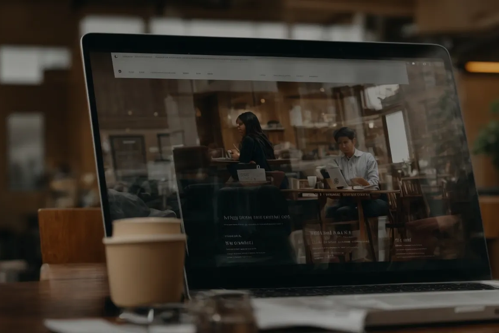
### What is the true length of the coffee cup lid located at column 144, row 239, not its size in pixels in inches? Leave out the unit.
2.7

